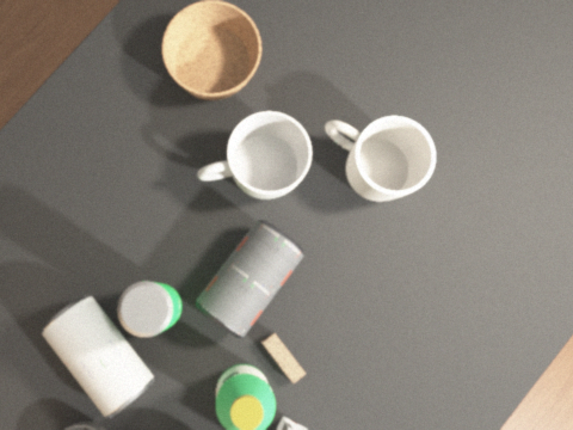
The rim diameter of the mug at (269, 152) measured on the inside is 3.4 inches.
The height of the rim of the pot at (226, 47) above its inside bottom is 1.8 inches.
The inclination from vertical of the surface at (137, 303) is 90°.
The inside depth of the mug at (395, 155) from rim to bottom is 3.0 inches.
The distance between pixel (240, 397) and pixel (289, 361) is 5.3 inches.
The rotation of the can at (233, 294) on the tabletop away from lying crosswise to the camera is 53°.
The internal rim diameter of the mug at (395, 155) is 3.1 inches.
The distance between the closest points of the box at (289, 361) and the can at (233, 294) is 0.9 inches.
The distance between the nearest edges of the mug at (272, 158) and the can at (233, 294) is 1.0 inches.
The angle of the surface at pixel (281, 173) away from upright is 90°.
